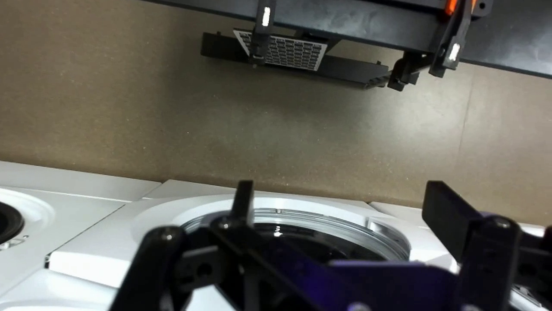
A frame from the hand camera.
> What's the length of the vector from the black platform @ (358, 22) to point (156, 236)?
[1] 0.174 metres
[2] 0.336 metres
2
> point (472, 194) or the black platform @ (358, 22) nearer to camera
[1] point (472, 194)
[2] the black platform @ (358, 22)
2
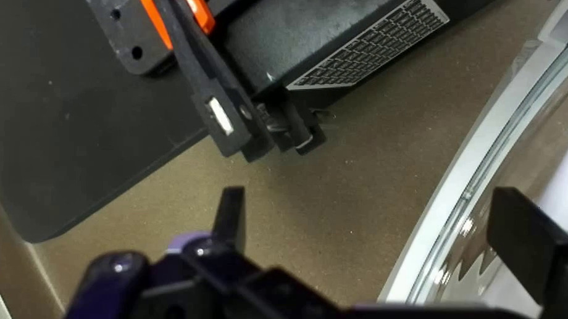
> What's the length of the vector from point (191, 179) to point (322, 278)?
[1] 0.374 metres
[2] 0.600 metres
1
> point (191, 179) or point (310, 149) nearer to camera
[1] point (191, 179)
[2] point (310, 149)
2
